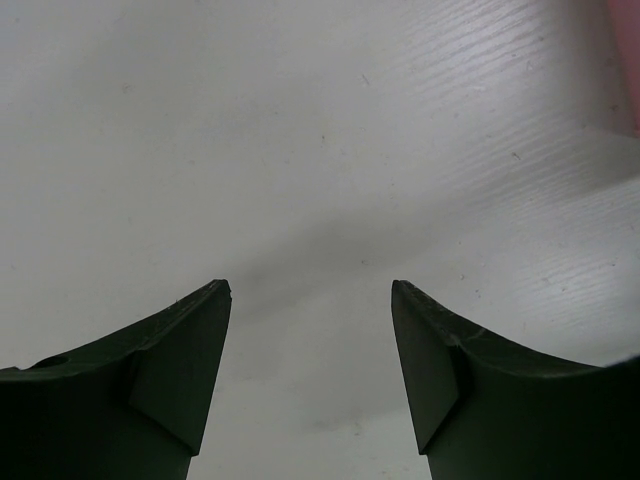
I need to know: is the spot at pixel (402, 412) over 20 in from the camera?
no

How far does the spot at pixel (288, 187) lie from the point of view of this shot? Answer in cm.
21.0 cm

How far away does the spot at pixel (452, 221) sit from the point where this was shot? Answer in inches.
7.7 in

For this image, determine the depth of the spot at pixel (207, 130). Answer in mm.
212 mm

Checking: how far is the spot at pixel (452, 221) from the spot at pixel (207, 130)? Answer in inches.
5.4 in

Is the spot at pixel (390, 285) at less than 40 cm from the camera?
yes

